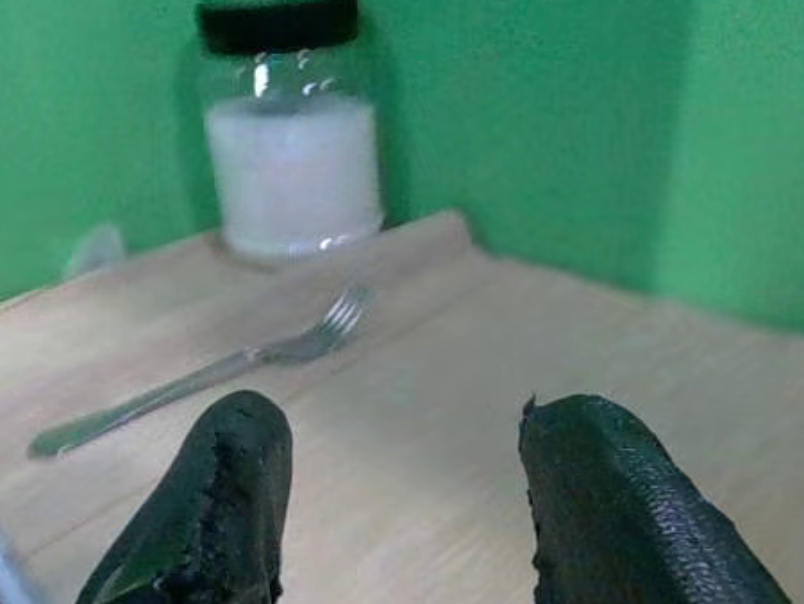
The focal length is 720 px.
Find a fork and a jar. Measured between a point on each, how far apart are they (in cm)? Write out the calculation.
Fork: at (327, 335), depth ≈ 37.2 cm
Jar: at (283, 81), depth ≈ 40.2 cm
Gap across the image ≈ 14.6 cm
Depth gap = 40.2 − 37.2 = 3.0 cm
Straight-line distance = √(gap across the image² + depth gap²) = √(14.6² + 3.0²) = 14.9 cm
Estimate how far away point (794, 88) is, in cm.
30.5
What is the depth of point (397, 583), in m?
0.238
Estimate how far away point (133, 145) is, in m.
0.458
